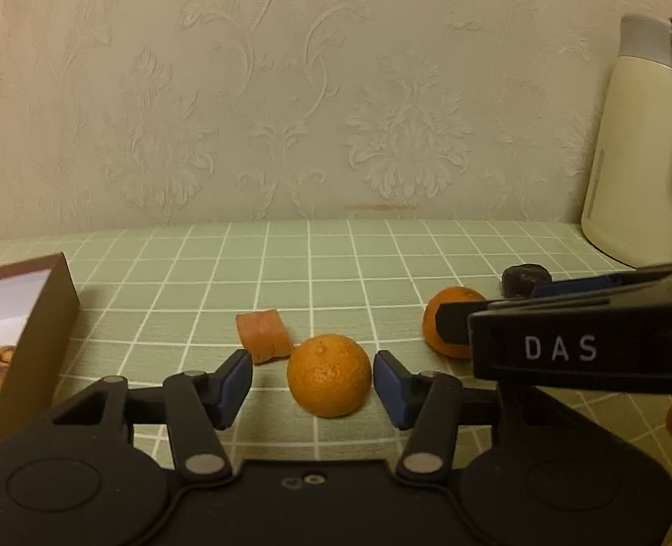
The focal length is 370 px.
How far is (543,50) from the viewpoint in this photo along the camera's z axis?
0.31m

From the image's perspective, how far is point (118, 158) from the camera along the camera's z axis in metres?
0.33

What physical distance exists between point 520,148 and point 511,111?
0.04 m

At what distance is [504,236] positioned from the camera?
34.7 centimetres

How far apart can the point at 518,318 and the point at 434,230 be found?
270 mm

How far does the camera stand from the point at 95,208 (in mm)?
357

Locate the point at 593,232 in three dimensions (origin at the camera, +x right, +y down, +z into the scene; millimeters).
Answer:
(286, -43, 338)

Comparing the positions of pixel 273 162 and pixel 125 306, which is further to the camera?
pixel 273 162

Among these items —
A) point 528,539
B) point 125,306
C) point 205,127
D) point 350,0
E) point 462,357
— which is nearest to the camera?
point 528,539

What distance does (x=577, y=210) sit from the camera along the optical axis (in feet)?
1.33

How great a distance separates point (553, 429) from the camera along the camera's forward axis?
0.216 feet

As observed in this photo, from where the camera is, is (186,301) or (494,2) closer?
(186,301)

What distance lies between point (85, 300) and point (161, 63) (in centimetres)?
23.5

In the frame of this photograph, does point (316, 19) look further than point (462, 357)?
Yes

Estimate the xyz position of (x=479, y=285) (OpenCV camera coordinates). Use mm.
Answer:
(111, 10, 273)

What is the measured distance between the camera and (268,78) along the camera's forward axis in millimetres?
316

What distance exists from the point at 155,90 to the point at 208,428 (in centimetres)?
35.1

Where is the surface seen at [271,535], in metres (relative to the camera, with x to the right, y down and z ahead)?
(-0.009, 0.039, 0.045)

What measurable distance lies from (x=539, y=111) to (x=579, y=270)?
18.7cm

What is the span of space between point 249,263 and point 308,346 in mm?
144

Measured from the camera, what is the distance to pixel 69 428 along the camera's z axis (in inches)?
2.34

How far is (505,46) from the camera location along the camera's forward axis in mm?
308

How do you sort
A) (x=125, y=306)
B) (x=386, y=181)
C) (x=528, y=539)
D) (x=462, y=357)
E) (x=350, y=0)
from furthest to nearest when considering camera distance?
1. (x=386, y=181)
2. (x=350, y=0)
3. (x=125, y=306)
4. (x=462, y=357)
5. (x=528, y=539)
